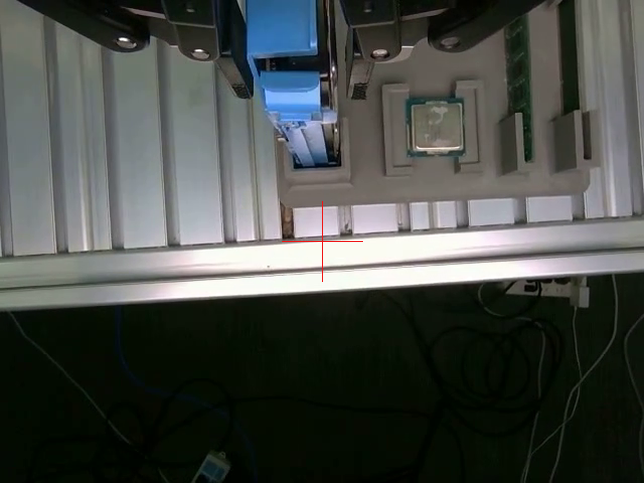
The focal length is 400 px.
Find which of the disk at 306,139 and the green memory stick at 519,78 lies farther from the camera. green memory stick
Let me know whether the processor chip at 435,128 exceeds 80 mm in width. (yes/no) no
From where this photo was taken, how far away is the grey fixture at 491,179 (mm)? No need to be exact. 261
